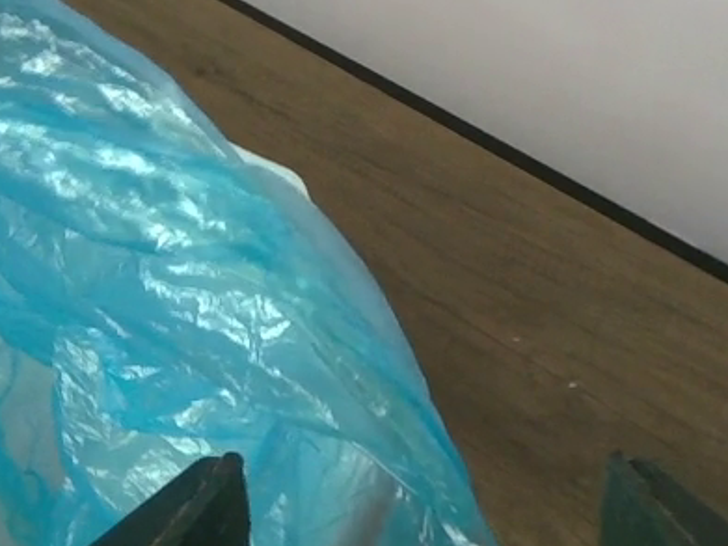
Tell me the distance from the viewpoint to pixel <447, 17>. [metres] Approx. 0.626 metres.
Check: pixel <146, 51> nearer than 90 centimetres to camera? Yes.
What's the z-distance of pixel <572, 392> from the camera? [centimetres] Approx. 51.1 centimetres.
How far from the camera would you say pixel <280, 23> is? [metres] Approx. 0.746 metres.
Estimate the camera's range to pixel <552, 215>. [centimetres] Approx. 60.8 centimetres.
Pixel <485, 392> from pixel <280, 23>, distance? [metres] Approx. 0.451 metres.
